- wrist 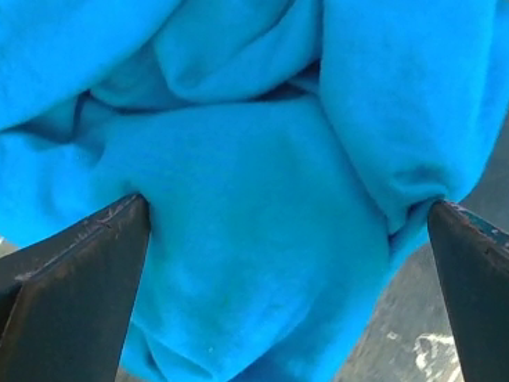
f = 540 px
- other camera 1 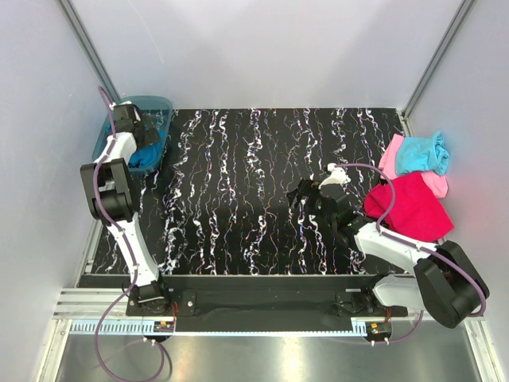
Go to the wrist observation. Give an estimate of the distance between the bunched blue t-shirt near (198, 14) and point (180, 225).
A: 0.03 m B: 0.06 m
B
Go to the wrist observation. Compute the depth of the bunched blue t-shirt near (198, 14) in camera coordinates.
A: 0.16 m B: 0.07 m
A
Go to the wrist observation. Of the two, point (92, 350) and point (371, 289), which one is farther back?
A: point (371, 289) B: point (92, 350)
A
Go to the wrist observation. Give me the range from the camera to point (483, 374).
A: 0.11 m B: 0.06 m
A
